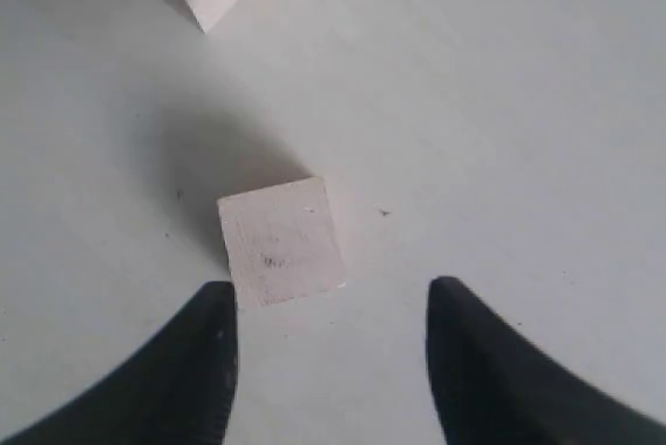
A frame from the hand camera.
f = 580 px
The gripper must shift which way to line up with the small cube at x=278, y=228, left or right? Left
What's the camera's distance to the small cube at x=278, y=228? Use centimetres. 20.1 centimetres
